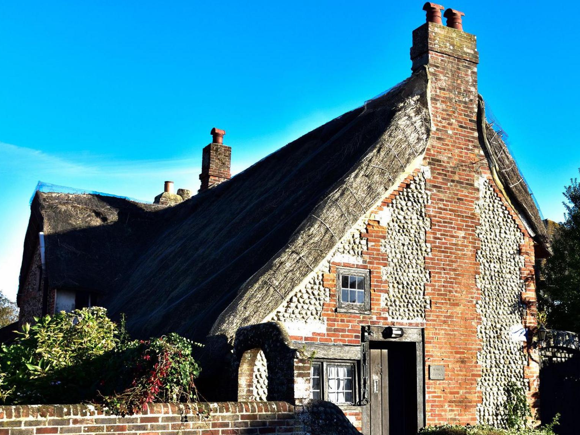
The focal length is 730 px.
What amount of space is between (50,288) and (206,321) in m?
9.14

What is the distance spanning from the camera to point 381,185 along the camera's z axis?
12272 millimetres

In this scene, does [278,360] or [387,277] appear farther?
[387,277]

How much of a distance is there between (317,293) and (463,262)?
10.2 feet

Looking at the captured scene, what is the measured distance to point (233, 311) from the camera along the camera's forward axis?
10357 millimetres

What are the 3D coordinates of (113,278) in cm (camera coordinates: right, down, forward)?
(-470, 163, 1971)

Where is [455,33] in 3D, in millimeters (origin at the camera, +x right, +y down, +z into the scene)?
(3316, -3690, 14510)

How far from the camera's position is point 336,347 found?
37.6 feet

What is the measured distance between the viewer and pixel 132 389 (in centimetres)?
773

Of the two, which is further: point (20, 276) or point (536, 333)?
point (20, 276)

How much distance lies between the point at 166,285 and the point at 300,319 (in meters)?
4.83

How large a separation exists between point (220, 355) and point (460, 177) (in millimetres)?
5892

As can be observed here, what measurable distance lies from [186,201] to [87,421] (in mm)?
16660

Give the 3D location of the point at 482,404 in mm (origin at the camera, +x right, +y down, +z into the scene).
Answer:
(3316, 3226, 12438)

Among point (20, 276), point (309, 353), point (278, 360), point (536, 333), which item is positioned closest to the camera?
point (278, 360)

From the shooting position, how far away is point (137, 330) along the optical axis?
13.2 m

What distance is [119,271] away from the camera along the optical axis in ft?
66.1

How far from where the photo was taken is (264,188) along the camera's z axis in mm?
17058

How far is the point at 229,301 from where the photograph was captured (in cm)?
1067

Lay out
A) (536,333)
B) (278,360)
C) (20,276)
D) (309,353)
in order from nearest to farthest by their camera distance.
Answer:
(278,360) → (309,353) → (536,333) → (20,276)

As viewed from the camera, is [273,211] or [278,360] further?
[273,211]

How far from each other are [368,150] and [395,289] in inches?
95.5

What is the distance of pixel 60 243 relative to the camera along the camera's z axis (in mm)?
19848
